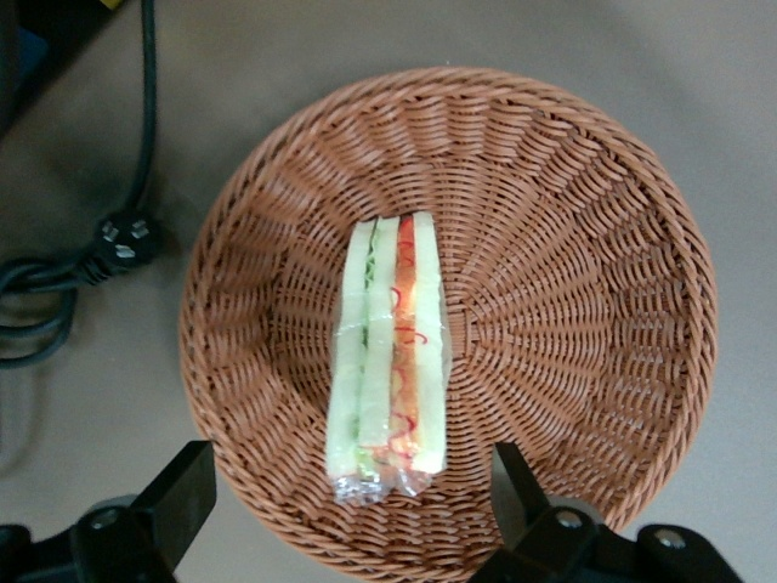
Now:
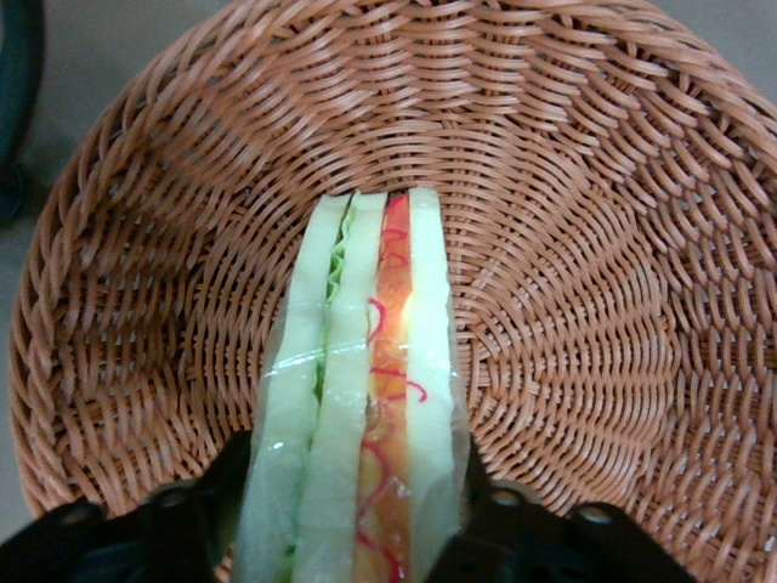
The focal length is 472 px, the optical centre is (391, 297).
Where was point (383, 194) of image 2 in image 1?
[396, 218]
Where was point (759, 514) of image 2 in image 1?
[664, 408]
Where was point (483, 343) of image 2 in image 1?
[472, 310]
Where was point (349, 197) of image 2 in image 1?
[374, 222]
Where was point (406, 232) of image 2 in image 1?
[412, 243]
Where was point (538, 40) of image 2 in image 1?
[488, 112]
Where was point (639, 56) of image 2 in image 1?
[552, 118]
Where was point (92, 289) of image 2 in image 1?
[222, 296]
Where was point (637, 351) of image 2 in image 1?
[581, 308]
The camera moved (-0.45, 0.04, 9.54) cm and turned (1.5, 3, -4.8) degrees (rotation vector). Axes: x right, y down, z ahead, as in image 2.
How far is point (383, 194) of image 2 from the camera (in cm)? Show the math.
Match in image 1: (396, 218)
Lens distortion: small
With the camera's turn undone = (396, 218) rotated by (-1.5, -3, 4.8) degrees = (377, 230)
Parallax in y = 230 - 194 = 36 px
Pixels from centre = 230 - 297 = -67 px
Depth = (focal length * move down - pixels from centre * move ahead) / parallax = (472 * 0.04 - (-67) * 9.54) / 36 = (18.88 - (-639.18)) / 36 = 658.06 / 36 = 18.3 cm
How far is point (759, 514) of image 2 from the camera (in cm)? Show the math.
Match in image 1: (664, 408)
Lens distortion: small
With the camera's turn undone = (664, 408) rotated by (-1.5, -3, 4.8) degrees = (623, 439)
Parallax in x = 623 - 759 = -136 px
Pixels from centre = 623 - 391 = 232 px
Depth = (focal length * move right - pixels from centre * move ahead) / parallax = (472 * (-0.45) - 232 * 9.54) / (-136) = (-212.4 - 2213.28) / (-136) = -2425.68 / (-136) = 17.8 cm
